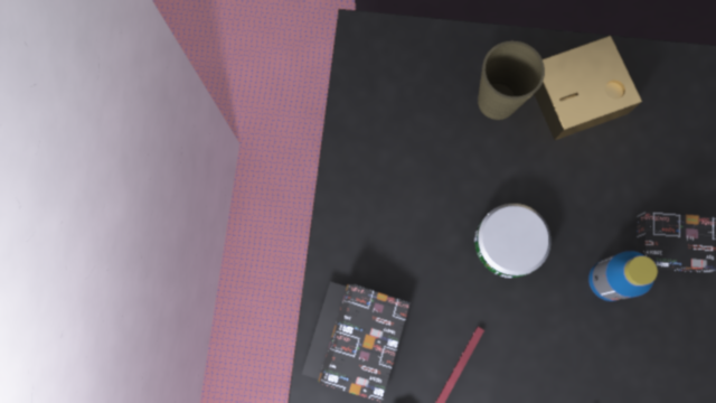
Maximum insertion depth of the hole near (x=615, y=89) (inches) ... 0.3
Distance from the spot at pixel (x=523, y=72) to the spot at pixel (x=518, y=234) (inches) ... 7.7
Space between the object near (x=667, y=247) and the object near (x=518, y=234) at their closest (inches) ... 4.4
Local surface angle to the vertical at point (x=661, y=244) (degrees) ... 90
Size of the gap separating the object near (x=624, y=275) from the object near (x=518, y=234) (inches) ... 2.3
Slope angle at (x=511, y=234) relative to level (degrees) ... 0
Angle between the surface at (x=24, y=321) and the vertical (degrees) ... 0
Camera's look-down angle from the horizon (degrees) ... 78
